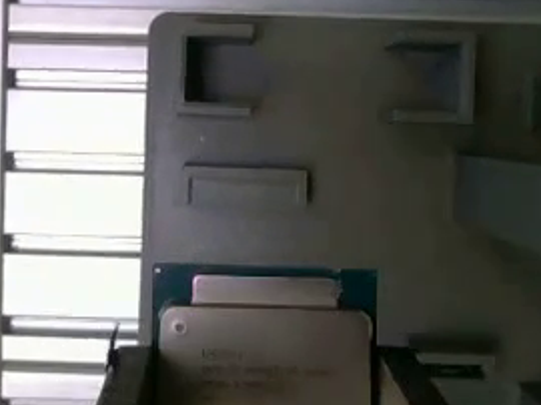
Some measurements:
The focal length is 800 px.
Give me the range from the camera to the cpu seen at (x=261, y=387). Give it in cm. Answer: 16.1
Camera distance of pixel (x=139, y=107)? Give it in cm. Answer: 37.1
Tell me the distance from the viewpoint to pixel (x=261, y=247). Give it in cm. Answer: 37.5
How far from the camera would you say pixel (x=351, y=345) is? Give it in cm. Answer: 16.1
